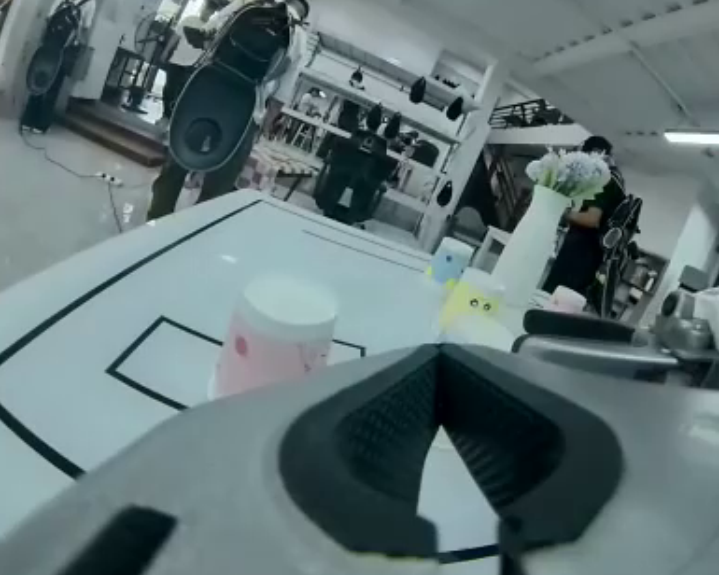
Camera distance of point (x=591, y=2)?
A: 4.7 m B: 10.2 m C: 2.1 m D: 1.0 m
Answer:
D: 1.0 m
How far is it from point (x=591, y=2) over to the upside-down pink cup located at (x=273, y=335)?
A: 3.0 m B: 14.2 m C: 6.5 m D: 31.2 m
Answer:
A: 3.0 m
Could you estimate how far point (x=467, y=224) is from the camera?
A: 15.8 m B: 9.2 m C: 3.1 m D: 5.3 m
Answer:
C: 3.1 m
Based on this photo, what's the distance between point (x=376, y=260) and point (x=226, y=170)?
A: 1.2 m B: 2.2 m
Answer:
A: 1.2 m
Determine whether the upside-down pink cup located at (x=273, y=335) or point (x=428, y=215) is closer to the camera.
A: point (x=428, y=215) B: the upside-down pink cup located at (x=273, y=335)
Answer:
B: the upside-down pink cup located at (x=273, y=335)
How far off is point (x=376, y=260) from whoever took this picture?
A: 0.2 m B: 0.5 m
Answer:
B: 0.5 m
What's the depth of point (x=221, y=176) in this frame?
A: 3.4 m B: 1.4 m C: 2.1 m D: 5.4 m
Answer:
B: 1.4 m
